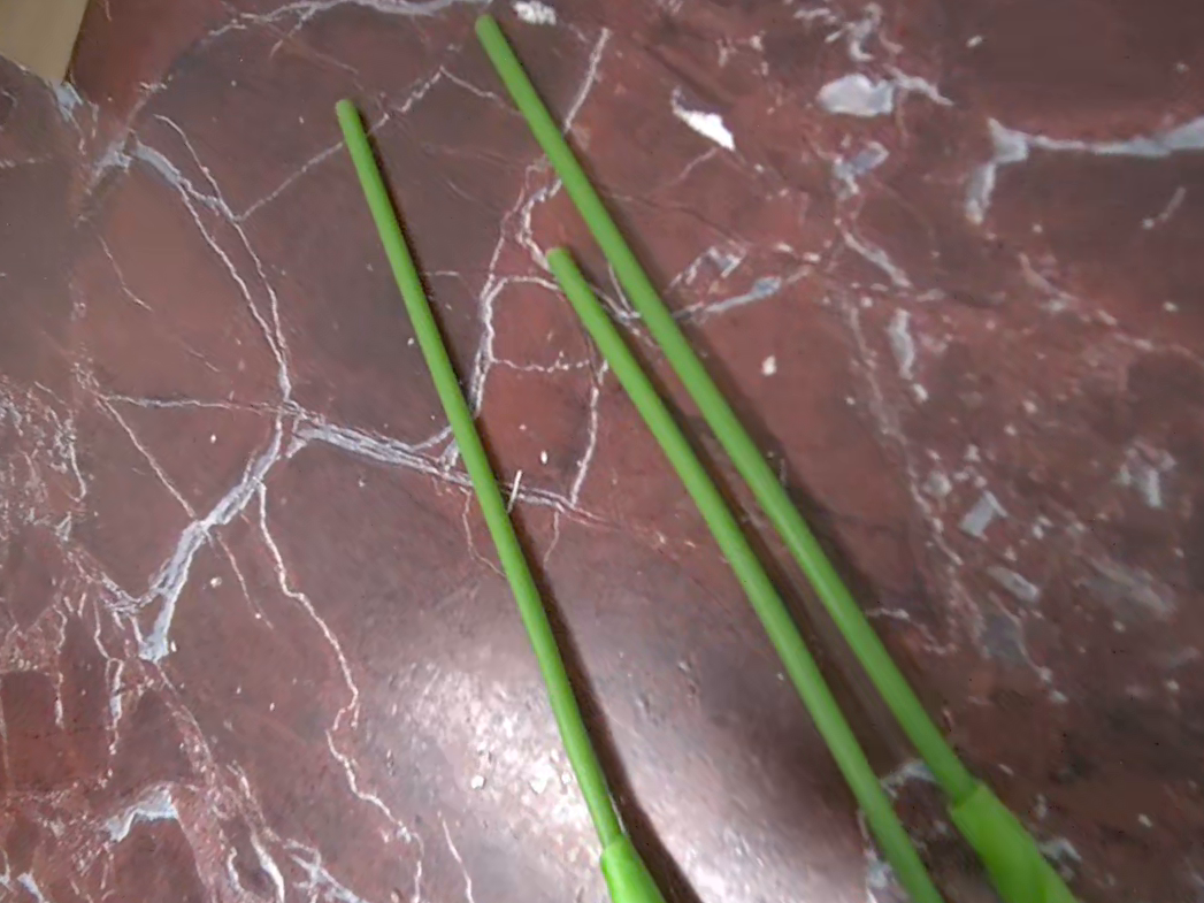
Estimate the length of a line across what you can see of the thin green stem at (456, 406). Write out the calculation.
Real size ≈ 17.1 cm
Edges: (346, 101), (614, 842)
Size in the image = √((614 − 346)² + (842 − 101)²) = 788 px
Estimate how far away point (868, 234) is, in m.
0.14
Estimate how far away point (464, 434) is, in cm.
17.4
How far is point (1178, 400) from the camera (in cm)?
12.2
